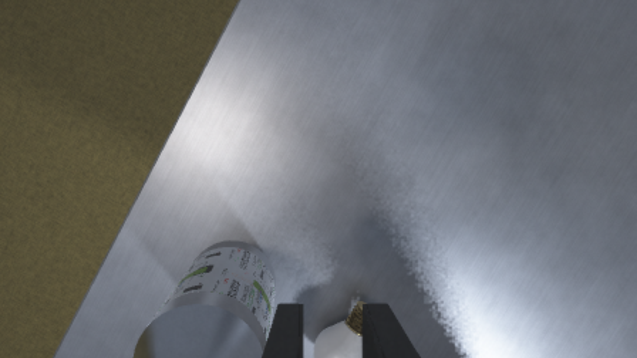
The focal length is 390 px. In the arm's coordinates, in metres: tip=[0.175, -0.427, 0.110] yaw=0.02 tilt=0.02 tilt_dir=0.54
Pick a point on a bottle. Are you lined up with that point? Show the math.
Bottle: at (201, 355)
Spot straight below the gripper: (314, 218)
Error right in the image ≈ -0.055 m
Error up in the image ≈ -0.030 m
Image right, in the arm's axes = (cos(yaw), sin(yaw)) = (cos(0.02), sin(0.02)) = (1.000, 0.020)
Image up, in the arm's axes = (-sin(yaw), cos(yaw)) = (-0.020, 1.000)
Move = error right · image right + error up · image up = -0.055 · (1.000, 0.020) + (-0.030) · (-0.020, 1.000) = (-0.054, -0.031) m
Goal = tip + move = (0.175, -0.427) + (-0.054, -0.031) = (0.121, -0.458) m
Distance to move = √((-0.054)² + (-0.031)²) = 0.062 m
Lined up (within 0.02 m)? 0.062 ≥ 0.02, so no
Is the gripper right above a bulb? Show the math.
Bulb: at (340, 348)
Spot straight below the gripper: (314, 218)
Error right in the image ≈ 0.016 m
Error up in the image ≈ -0.080 m
Image right, in the arm's axes = (cos(yaw), sin(yaw)) = (cos(0.02), sin(0.02)) = (1.000, 0.020)
Image up, in the arm's axes = (-sin(yaw), cos(yaw)) = (-0.020, 1.000)
Move = error right · image right + error up · image up = 0.016 · (1.000, 0.020) + (-0.080) · (-0.020, 1.000) = (0.018, -0.080) m
Goal = tip + move = (0.175, -0.427) + (0.018, -0.080) = (0.193, -0.507) m
Distance to move = √(0.018² + (-0.080)²) = 0.082 m
Lined up (within 0.02 m)? 0.082 ≥ 0.02, so no
